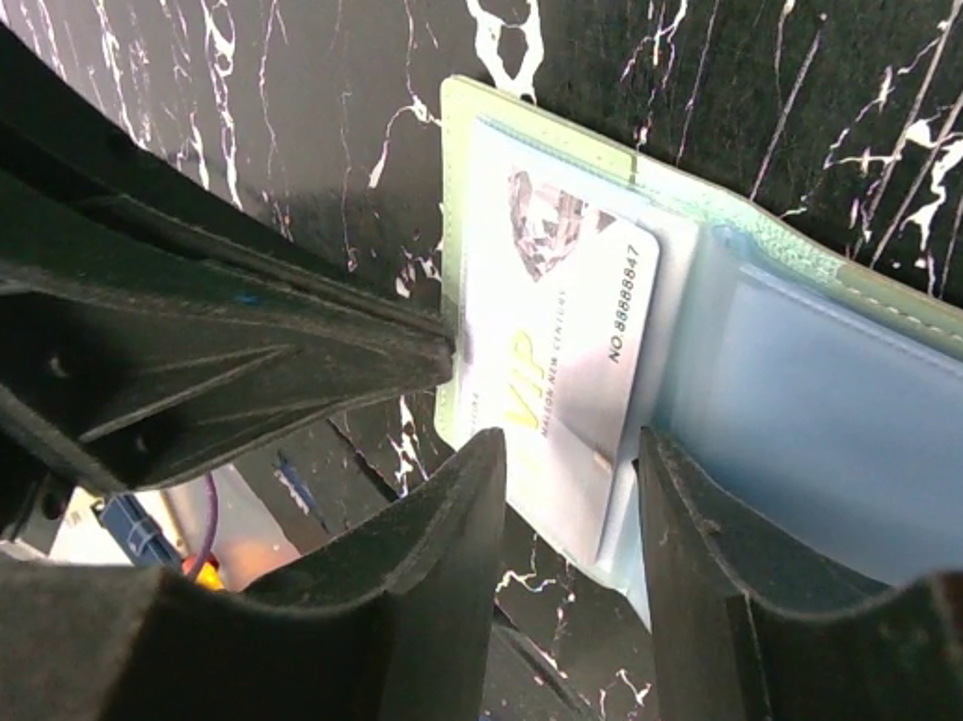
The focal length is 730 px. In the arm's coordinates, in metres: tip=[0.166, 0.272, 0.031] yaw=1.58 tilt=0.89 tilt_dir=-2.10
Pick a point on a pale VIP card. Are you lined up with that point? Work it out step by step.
Pale VIP card: pixel (559, 272)
Going straight down, the gripper lands at: (598, 433)
Offset right in the image ≈ -0.013 m
Offset up in the image ≈ 0.032 m
Image right, in the arm's axes = (cos(yaw), sin(yaw)) = (cos(1.58), sin(1.58)) = (-0.009, 1.000)
Image up, in the arm's axes = (-sin(yaw), cos(yaw)) = (-1.000, -0.009)
Move = offset right × image right + offset up × image up = -0.013 × (-0.009, 1.000) + 0.032 × (-1.000, -0.009) = (-0.032, -0.013) m
Target = tip + move = (0.166, 0.272) + (-0.032, -0.013) = (0.134, 0.259) m
Length of the move = √((-0.032)² + (-0.013)²) = 0.035 m
Lined up (within 0.02 m)? 0.035 ≥ 0.02, so no
